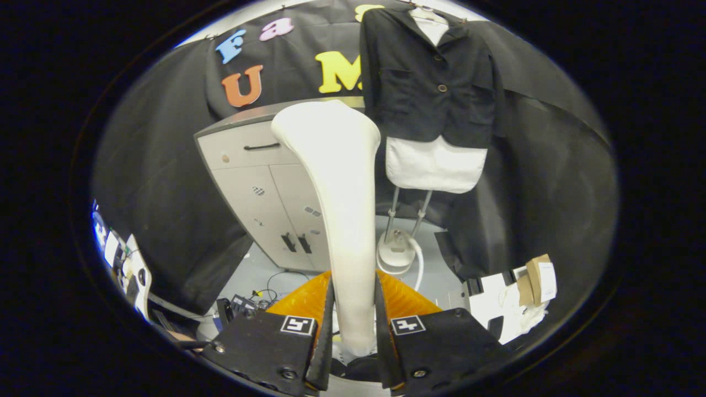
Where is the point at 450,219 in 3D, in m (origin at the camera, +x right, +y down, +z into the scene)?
(0.684, 0.151, 1.186)

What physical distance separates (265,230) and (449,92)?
32.89 inches

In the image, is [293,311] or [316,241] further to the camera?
[316,241]

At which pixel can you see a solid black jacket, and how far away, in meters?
(430,82), 0.331 meters

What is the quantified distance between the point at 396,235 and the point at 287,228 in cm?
66.1

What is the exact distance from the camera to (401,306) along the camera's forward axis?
0.274ft

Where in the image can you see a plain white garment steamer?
[341,182]

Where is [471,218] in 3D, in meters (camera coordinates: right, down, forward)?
(0.723, 0.126, 0.957)

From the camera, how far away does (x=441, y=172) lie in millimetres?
493

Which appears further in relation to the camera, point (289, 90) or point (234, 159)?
point (289, 90)

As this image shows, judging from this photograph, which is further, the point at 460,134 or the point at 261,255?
the point at 261,255

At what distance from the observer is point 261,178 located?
467mm

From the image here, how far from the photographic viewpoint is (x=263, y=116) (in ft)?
1.072

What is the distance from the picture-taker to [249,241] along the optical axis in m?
1.101

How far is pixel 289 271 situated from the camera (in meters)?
0.955

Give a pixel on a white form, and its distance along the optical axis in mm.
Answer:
[435,161], 472 mm

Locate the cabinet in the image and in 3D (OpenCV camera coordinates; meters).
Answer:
(260, 182), at (-0.296, -0.064, 0.477)

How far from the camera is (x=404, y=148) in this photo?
463mm

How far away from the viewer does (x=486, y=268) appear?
0.793 m

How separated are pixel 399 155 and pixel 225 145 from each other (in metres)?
0.505

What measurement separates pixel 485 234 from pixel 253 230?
1.217 meters
